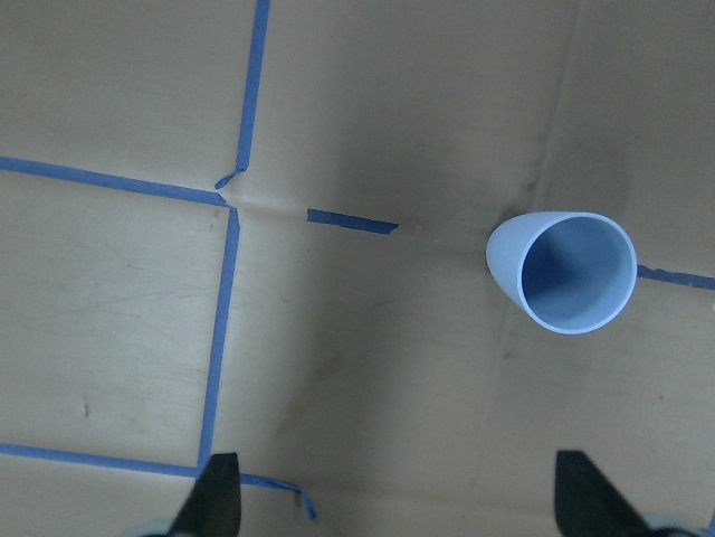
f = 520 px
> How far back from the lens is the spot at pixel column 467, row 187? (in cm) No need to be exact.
42
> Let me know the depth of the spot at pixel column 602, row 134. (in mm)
416
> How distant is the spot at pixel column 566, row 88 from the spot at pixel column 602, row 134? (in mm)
48
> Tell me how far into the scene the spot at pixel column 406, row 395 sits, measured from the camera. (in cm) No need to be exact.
45
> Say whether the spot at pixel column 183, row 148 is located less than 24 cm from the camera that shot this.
no
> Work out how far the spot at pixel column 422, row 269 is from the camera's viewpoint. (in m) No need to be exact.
0.43
